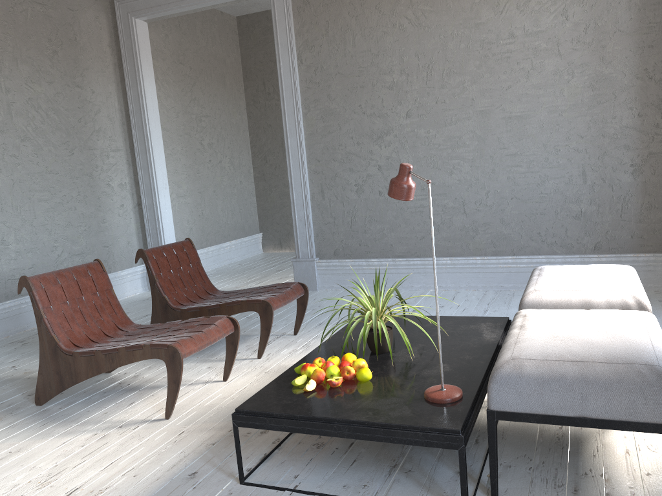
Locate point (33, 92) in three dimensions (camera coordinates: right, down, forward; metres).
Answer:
(-2.78, -1.35, 4.94)

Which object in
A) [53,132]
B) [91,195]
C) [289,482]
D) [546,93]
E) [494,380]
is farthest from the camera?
[91,195]

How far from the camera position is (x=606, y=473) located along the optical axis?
200cm

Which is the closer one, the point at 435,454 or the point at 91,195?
the point at 435,454

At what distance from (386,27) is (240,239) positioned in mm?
3905

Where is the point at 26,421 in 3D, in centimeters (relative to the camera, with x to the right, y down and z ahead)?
(-166, 87, 289)

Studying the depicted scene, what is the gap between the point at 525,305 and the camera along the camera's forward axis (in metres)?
2.74

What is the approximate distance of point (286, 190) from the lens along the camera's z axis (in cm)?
804

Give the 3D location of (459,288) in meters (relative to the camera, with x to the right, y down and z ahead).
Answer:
(0.89, 0.35, 4.92)

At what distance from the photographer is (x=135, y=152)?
5.93m

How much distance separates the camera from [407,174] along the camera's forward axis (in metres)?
2.00

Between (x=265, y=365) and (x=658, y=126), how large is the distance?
3.28 m

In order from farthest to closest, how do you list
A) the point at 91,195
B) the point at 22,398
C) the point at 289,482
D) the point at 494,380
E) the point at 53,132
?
the point at 91,195 → the point at 53,132 → the point at 22,398 → the point at 289,482 → the point at 494,380

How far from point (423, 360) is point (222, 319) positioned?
1215 mm

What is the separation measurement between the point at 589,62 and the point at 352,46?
1.93 meters

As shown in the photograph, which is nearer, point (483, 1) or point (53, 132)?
point (483, 1)

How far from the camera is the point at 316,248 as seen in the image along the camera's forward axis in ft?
17.7

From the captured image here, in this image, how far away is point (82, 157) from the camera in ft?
17.7

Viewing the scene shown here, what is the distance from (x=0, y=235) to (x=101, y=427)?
269 centimetres

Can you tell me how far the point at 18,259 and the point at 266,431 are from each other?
11.0 ft

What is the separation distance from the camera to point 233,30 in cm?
781

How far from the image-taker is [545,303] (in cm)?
271

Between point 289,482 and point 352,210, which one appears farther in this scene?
point 352,210
